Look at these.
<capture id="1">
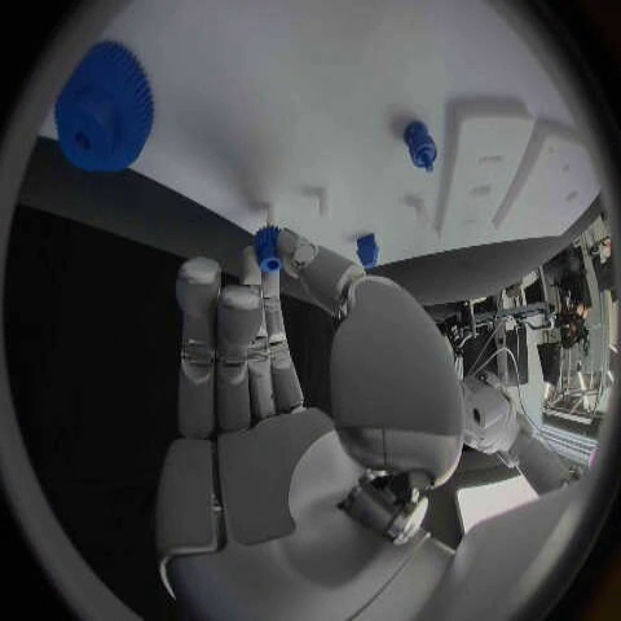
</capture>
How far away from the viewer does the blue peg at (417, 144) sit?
The camera is 0.058m from the blue peg at (417, 144).
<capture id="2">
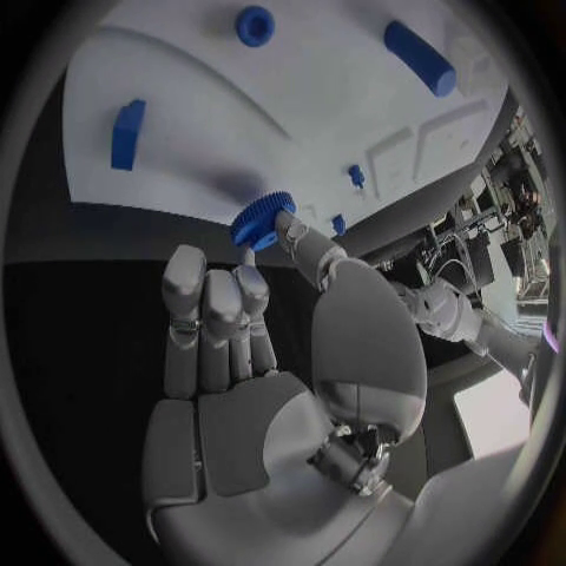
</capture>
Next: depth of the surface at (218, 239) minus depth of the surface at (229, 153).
By about 0.118m.
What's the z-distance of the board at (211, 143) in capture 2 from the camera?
I'd say 0.088m.
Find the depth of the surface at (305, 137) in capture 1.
About 0.074m from the camera.
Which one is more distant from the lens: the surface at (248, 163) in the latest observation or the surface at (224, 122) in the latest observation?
That would be the surface at (248, 163) in the latest observation.
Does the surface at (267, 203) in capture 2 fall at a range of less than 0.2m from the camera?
yes
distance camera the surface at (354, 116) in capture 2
Approximately 0.088m.
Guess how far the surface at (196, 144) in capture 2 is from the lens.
That's 0.084m.
